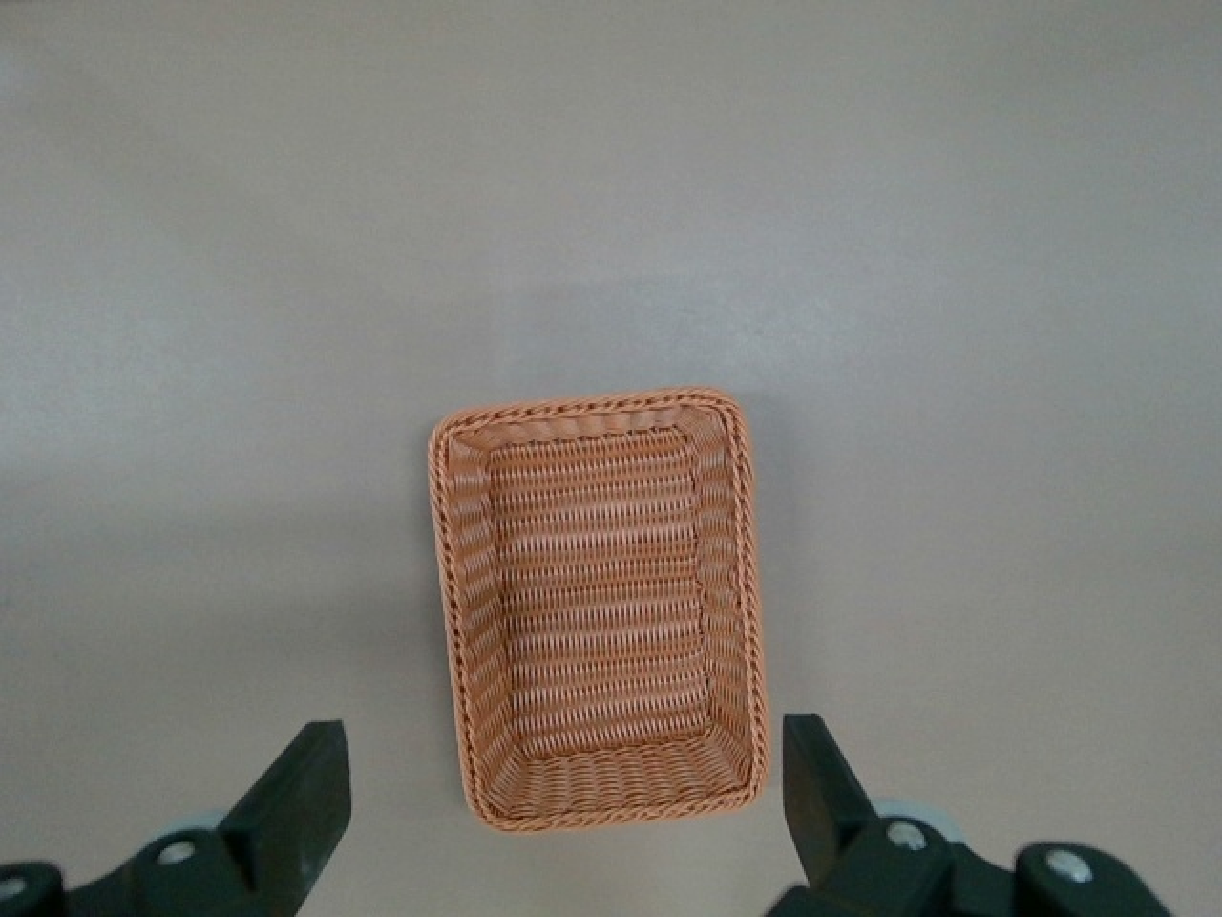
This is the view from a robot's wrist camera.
**10 cm wide hole, the basket @ (596, 520) pass or not**
no

**How far from the camera would you say the basket @ (596, 520) is (centimetres)?**
~62.4 cm

